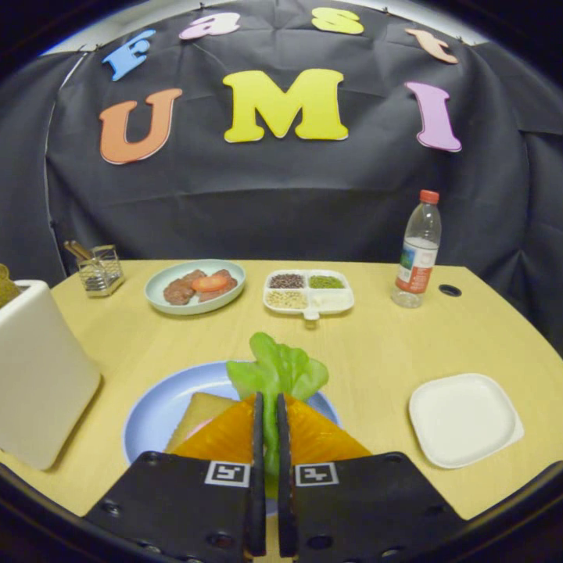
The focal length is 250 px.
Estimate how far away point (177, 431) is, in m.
0.18
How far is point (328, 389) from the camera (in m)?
0.26
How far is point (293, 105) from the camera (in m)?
0.55
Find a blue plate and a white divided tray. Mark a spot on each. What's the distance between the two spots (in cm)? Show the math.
Blue plate: pixel (154, 417), depth ≈ 19.5 cm
White divided tray: pixel (317, 302), depth ≈ 43.4 cm
Gap across the image ≈ 22.4 cm
Depth gap = 43.4 - 19.5 = 23.9 cm
Distance = √(gap across the image² + depth gap²) = √(22.4² + 23.9²) = 32.8 cm
